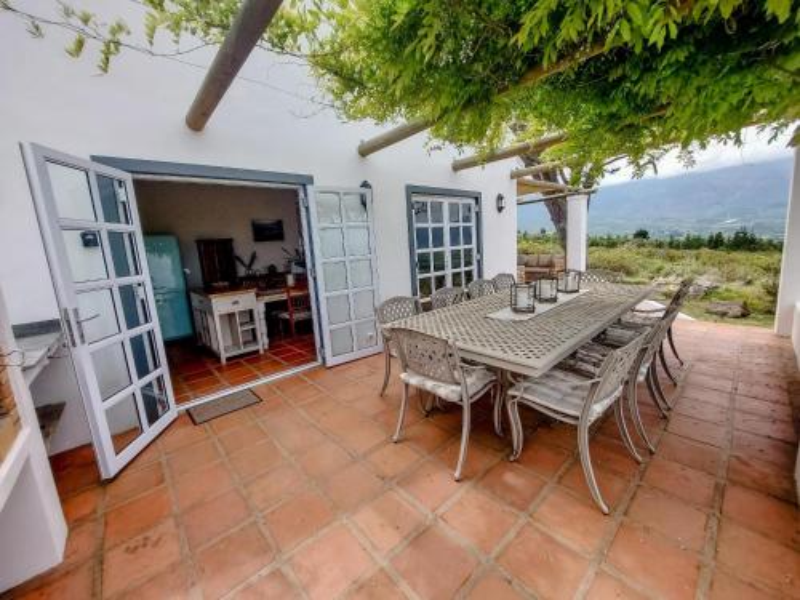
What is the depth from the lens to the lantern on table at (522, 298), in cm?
267.0
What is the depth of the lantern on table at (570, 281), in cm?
341.6
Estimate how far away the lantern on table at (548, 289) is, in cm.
301.6
